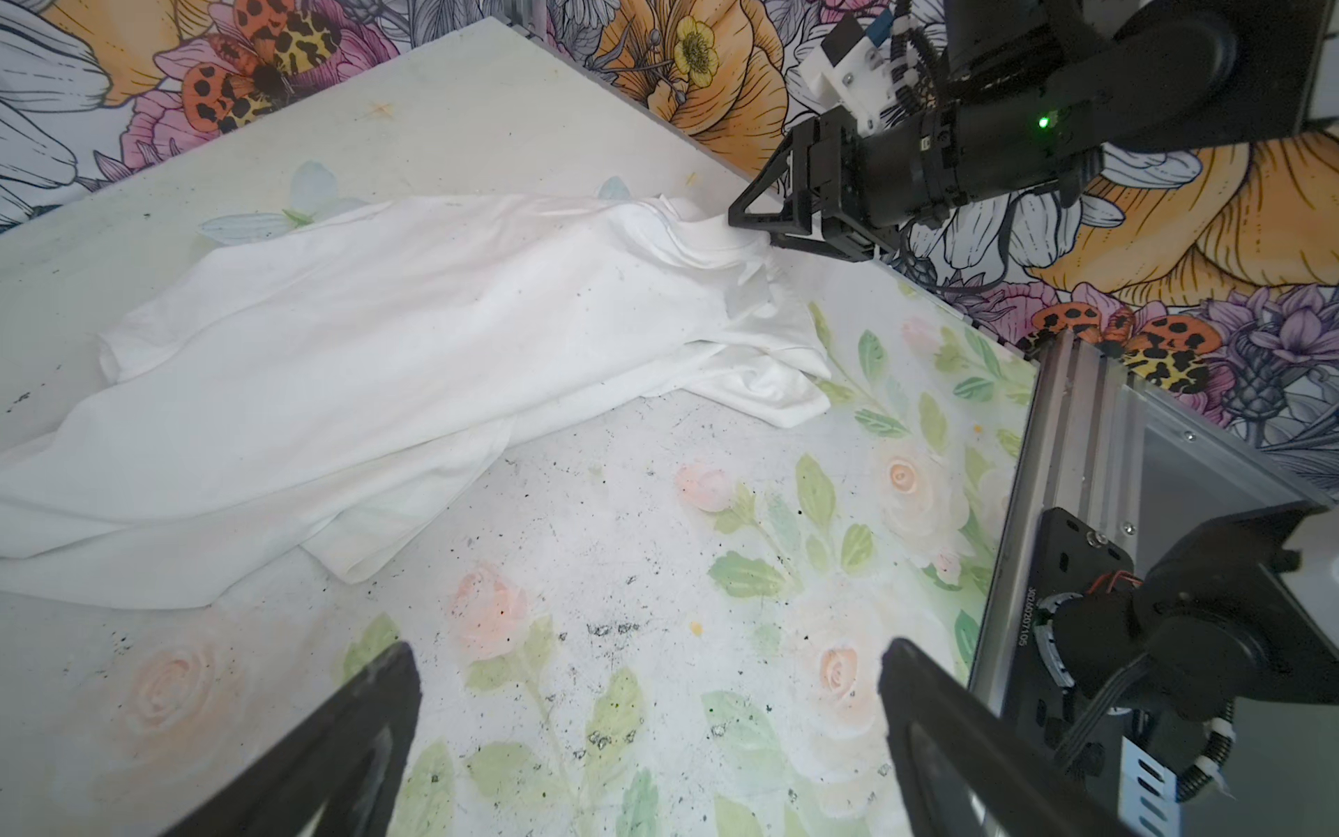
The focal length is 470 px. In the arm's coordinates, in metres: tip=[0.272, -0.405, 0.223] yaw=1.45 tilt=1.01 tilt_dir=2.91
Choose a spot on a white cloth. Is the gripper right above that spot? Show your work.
White cloth: at (328, 379)
Going straight down, the gripper lands at: (589, 694)
Offset right in the picture ~ -0.185 m
Offset up in the picture ~ 0.172 m
Picture right, in the arm's axes = (cos(yaw), sin(yaw)) = (cos(1.45), sin(1.45)) = (0.121, 0.993)
Picture up, in the arm's axes = (-sin(yaw), cos(yaw)) = (-0.993, 0.121)
Move = offset right * picture right + offset up * picture up = -0.185 * (0.121, 0.993) + 0.172 * (-0.993, 0.121) = (-0.193, -0.163) m
Target = tip + move = (0.272, -0.405) + (-0.193, -0.163) = (0.079, -0.568) m
Length of the move = sqrt((-0.193)**2 + (-0.163)**2) = 0.253 m
Lined up (within 0.02 m)? 0.253 >= 0.02, so no
